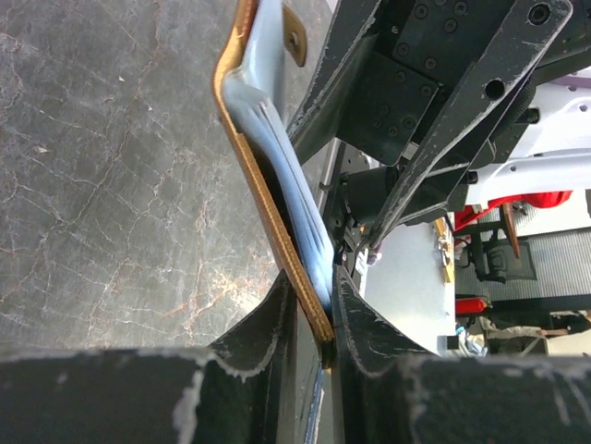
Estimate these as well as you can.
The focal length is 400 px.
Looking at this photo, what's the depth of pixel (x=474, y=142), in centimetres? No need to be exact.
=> Roughly 19 centimetres.
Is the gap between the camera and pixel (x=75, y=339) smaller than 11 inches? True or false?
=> true
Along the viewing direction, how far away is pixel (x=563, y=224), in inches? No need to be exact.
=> That's 143 inches.
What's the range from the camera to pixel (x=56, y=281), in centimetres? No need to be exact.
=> Depth: 20 centimetres.
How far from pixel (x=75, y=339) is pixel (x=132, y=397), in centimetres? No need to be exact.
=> Somewhere around 20 centimetres.
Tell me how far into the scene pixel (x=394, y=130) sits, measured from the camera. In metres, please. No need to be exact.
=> Roughly 0.21 metres.
